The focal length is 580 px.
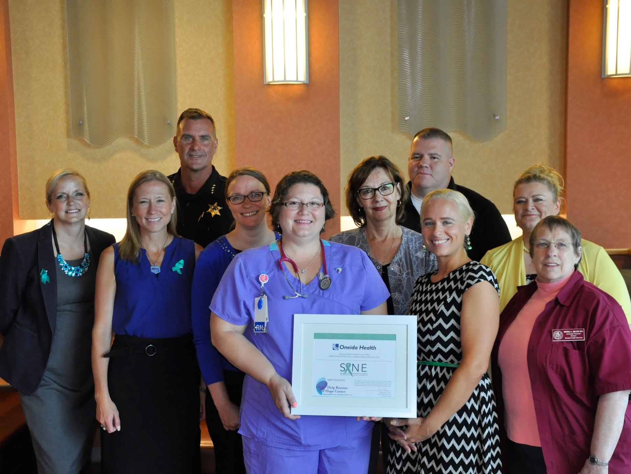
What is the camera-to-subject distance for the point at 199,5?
495 centimetres

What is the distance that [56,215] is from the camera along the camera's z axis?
8.86ft

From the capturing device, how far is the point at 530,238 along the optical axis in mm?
2023

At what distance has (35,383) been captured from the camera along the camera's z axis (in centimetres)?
262

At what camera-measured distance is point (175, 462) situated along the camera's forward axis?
2428 millimetres

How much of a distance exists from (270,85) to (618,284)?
129 inches

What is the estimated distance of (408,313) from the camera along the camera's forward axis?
2135mm

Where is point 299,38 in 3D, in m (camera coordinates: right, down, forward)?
(-0.13, -1.56, 4.56)

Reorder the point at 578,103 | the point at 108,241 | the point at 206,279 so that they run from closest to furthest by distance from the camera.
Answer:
1. the point at 206,279
2. the point at 108,241
3. the point at 578,103

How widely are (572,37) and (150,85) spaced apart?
353cm

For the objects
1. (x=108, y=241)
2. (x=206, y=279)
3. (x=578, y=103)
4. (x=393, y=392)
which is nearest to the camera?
(x=393, y=392)

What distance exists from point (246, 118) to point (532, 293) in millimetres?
3214

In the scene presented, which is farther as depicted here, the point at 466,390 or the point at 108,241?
the point at 108,241

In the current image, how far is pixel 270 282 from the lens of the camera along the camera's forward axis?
1858 millimetres

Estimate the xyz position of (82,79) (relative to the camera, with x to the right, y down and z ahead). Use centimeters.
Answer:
(-201, -135, 498)

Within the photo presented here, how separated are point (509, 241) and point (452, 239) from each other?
3.26 feet

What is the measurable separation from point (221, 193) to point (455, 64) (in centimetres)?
261

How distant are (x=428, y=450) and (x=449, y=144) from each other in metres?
1.72

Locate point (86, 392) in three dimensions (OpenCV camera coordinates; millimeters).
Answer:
(-1090, 736, 2750)

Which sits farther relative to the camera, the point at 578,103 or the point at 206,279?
the point at 578,103

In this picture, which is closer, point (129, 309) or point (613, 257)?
point (129, 309)

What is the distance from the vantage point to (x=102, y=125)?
5.02 meters

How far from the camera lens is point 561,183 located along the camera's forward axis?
251 centimetres
